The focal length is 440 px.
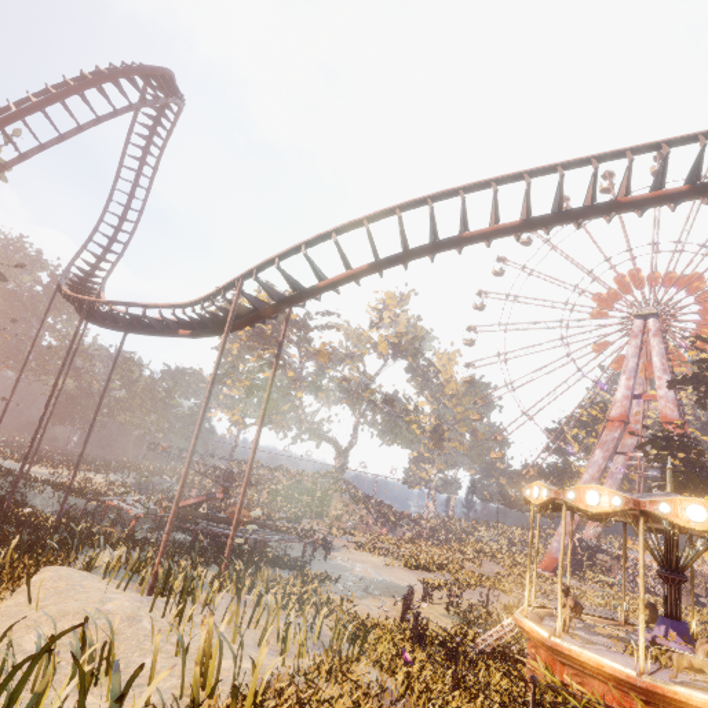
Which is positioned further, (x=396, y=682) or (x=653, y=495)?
(x=653, y=495)

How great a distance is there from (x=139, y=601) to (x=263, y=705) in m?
4.85

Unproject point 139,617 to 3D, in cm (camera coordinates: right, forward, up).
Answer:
(-431, 873, -529)

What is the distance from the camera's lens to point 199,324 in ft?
58.2

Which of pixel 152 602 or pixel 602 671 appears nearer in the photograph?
pixel 152 602

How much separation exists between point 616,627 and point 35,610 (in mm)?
16998

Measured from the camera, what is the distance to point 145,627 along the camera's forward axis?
842 cm

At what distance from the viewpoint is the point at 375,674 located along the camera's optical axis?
8.08 m

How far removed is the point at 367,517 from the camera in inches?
2086

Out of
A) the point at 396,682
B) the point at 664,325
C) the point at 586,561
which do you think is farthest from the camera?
the point at 664,325

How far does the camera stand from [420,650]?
40.7ft

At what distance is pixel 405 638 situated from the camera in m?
12.8

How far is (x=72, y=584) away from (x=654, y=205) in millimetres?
19418

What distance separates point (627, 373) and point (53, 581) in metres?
49.6

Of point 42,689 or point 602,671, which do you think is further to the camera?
point 602,671

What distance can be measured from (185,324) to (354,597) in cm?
1255

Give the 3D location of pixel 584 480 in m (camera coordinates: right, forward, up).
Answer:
(22.38, 43.82, -12.29)

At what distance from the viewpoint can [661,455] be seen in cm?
3224

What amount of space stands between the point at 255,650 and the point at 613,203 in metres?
14.3

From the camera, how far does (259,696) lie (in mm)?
6238

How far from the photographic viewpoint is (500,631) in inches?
540

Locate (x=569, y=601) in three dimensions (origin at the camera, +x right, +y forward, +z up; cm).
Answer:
(578, 1213, -667)

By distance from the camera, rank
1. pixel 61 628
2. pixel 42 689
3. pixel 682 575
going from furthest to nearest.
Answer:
pixel 682 575 → pixel 61 628 → pixel 42 689
